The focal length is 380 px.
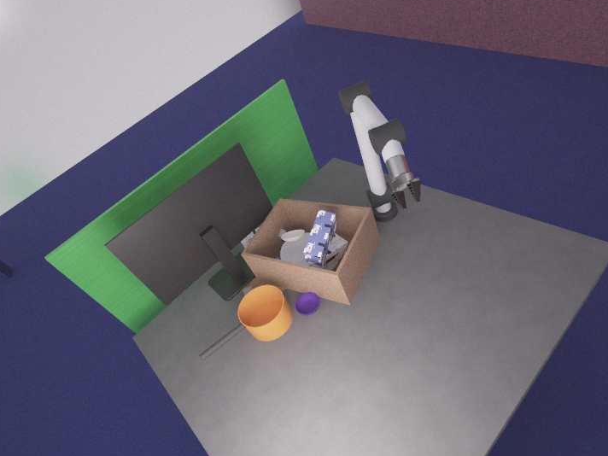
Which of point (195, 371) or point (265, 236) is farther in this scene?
point (265, 236)

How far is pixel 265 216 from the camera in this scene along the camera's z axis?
1.555 metres

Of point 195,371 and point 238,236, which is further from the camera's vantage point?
point 238,236

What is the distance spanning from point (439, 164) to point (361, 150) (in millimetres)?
1502

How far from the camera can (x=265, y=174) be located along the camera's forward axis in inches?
75.60

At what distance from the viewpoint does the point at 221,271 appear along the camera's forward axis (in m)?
1.606

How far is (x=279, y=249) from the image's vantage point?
1.581 meters

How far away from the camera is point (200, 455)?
177.0cm

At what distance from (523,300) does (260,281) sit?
2.933 ft

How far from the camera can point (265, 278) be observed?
1463 millimetres

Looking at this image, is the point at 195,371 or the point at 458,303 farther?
the point at 195,371

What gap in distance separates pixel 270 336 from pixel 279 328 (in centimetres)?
4.5

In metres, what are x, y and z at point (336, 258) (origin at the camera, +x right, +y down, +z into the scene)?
(0.120, 0.112, 1.413)

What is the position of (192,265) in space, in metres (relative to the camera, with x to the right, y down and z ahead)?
(-0.415, 0.138, 1.410)

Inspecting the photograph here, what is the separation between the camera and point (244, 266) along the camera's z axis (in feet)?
5.193

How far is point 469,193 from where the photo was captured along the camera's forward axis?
2.360 meters

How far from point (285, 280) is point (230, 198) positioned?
365mm

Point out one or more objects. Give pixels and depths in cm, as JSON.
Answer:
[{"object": "box", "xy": [320, 238], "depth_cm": 125.6}, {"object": "bowl", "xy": [307, 303], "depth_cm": 135.6}, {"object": "pot", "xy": [260, 314], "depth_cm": 138.9}, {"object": "monitor", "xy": [197, 230], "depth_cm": 137.1}]
